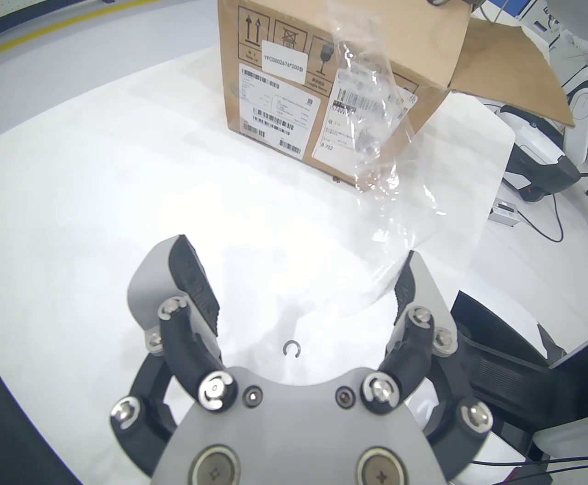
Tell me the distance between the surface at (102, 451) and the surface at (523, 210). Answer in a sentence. The actual distance between the surface at (102, 451) and the surface at (523, 210) is close to 225.1 centimetres.
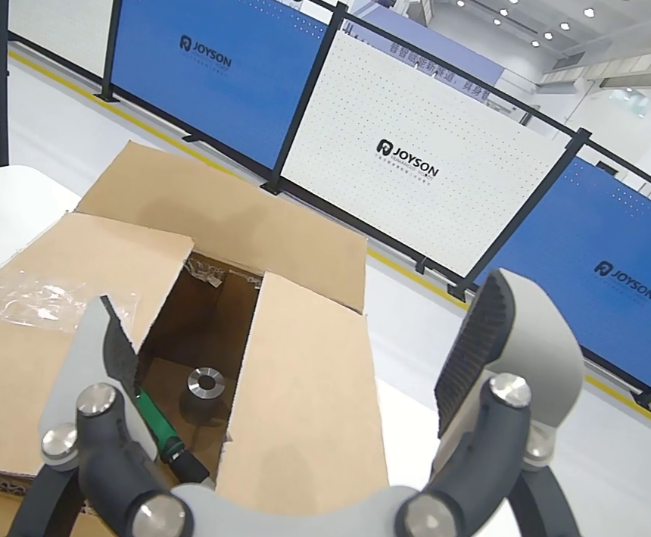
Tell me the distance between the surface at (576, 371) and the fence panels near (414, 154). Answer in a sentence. The actual distance between the surface at (576, 371) and the fence panels near (414, 154) is close to 236.0 centimetres.
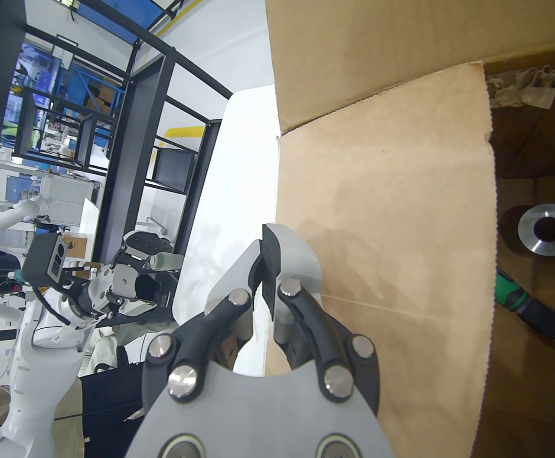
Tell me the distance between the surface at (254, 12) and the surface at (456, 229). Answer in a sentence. The actual distance between the surface at (254, 12) and the surface at (456, 229) is close to 226.7 centimetres.
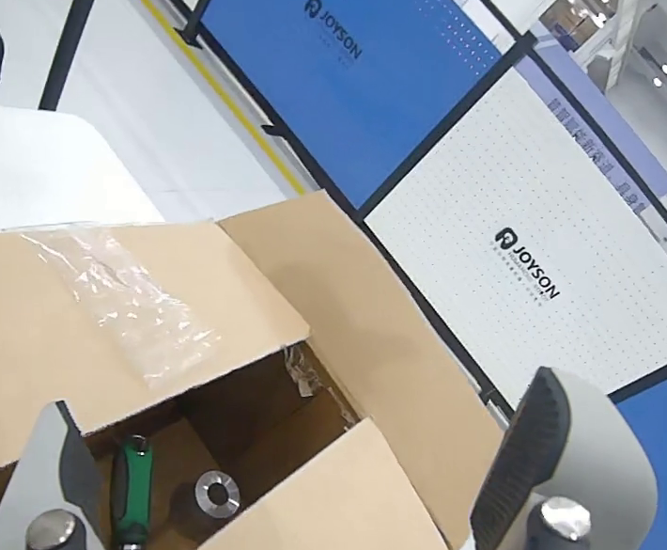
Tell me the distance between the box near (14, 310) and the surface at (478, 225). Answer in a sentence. The actual distance between the box near (14, 310) and the surface at (478, 225) is close to 227.9 centimetres.
